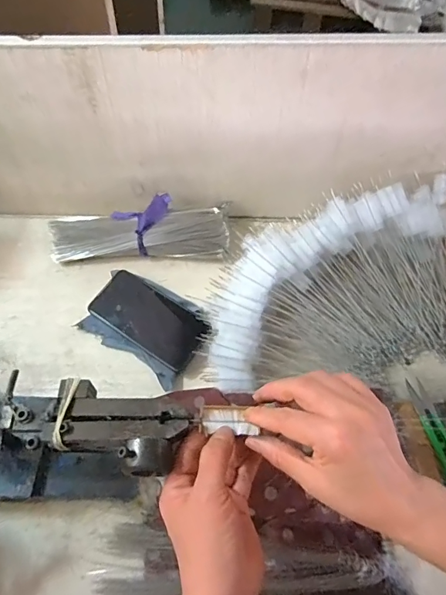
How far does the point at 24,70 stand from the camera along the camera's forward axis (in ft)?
1.573

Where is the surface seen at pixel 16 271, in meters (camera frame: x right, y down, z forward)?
(-0.309, -0.039, 0.619)

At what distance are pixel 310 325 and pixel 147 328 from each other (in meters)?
0.212

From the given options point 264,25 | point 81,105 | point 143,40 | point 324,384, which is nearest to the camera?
point 324,384

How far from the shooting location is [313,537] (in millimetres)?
426

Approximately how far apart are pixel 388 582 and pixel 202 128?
0.545m

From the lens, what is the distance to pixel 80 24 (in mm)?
1149

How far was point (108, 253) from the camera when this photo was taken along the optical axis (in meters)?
0.624

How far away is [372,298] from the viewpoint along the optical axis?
0.565 meters

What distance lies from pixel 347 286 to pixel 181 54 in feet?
1.152

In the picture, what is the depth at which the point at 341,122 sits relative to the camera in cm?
53.8

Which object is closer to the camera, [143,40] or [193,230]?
[143,40]

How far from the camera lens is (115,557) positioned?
42.7 cm

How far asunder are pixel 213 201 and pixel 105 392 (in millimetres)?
318

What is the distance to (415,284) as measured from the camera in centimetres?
56.9

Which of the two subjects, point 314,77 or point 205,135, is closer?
point 314,77

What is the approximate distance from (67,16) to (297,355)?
1.190 metres

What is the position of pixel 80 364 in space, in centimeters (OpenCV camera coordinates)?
(-18.7, 8.8, 54.5)

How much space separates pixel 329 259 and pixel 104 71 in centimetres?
36.5

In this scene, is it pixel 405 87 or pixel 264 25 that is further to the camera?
pixel 264 25

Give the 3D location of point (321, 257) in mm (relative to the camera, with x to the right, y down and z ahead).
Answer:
(132, -54, 563)

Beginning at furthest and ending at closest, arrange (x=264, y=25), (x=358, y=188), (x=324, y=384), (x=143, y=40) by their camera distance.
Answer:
1. (x=264, y=25)
2. (x=358, y=188)
3. (x=143, y=40)
4. (x=324, y=384)

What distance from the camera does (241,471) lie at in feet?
1.179
